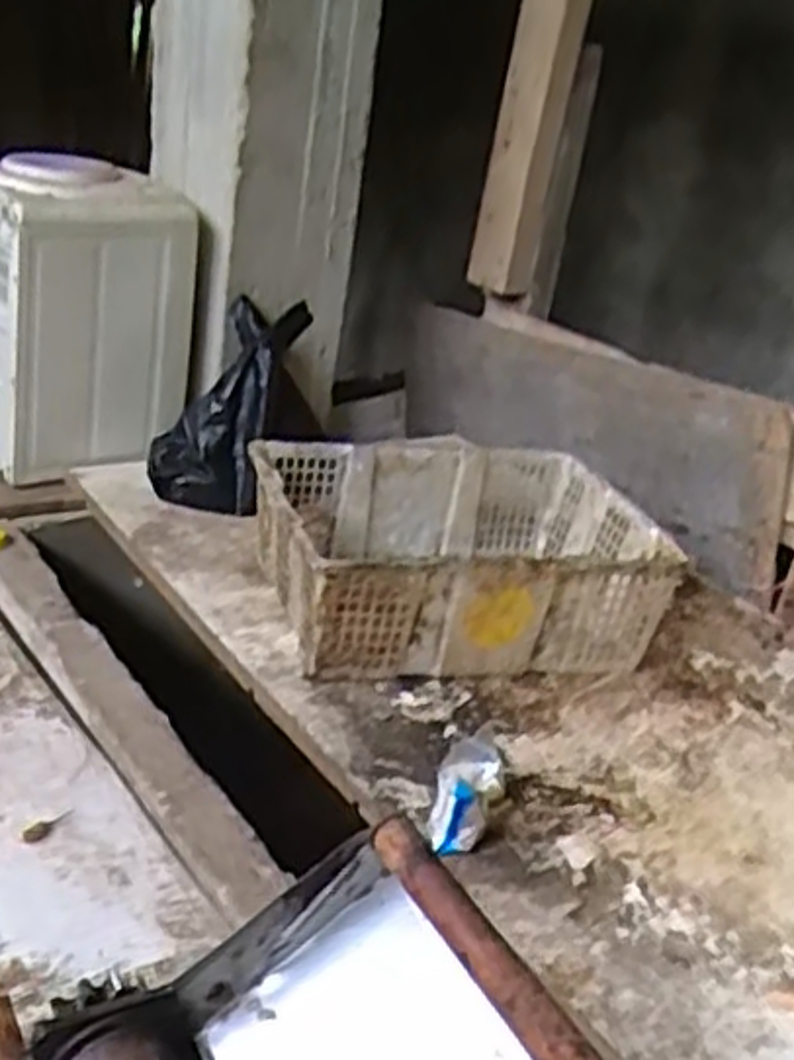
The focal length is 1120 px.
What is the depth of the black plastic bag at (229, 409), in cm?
166.6
